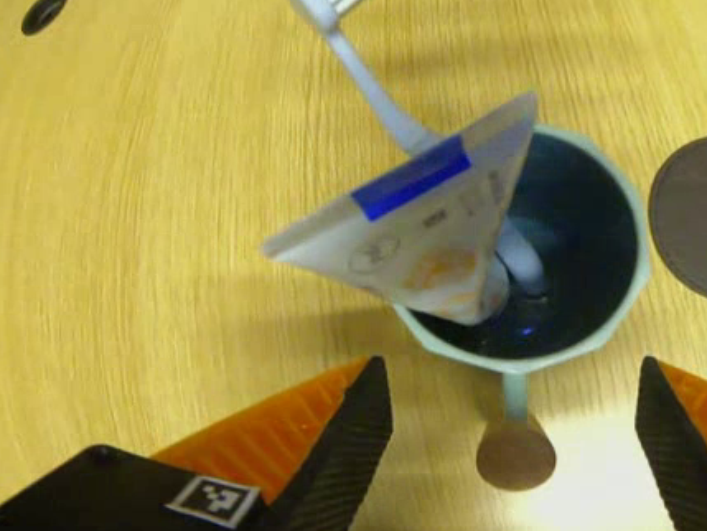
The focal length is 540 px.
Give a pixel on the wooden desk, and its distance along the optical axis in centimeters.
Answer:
(134,243), 35.6 centimeters

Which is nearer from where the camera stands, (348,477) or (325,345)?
(348,477)

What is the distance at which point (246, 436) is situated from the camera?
125 mm

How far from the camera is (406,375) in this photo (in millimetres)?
283

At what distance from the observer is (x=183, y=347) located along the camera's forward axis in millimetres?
329

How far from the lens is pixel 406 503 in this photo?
267mm

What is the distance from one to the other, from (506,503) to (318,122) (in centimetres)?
28.5

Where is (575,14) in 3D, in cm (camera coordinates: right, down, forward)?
(14.7, -19.7, 30.0)

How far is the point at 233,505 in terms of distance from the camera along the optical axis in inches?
3.49

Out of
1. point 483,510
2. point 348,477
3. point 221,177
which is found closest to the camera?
point 348,477

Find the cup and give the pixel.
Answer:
(590, 236)

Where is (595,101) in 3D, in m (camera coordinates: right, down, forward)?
(0.147, -0.114, 0.284)

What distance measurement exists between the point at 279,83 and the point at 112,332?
23.2 cm

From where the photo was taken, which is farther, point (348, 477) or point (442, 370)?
point (442, 370)

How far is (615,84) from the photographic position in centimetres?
28.2

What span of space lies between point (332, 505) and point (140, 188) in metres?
0.315

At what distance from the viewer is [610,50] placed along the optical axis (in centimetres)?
28.8

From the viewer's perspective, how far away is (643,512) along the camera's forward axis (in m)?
0.229

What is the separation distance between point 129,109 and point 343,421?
35.6cm
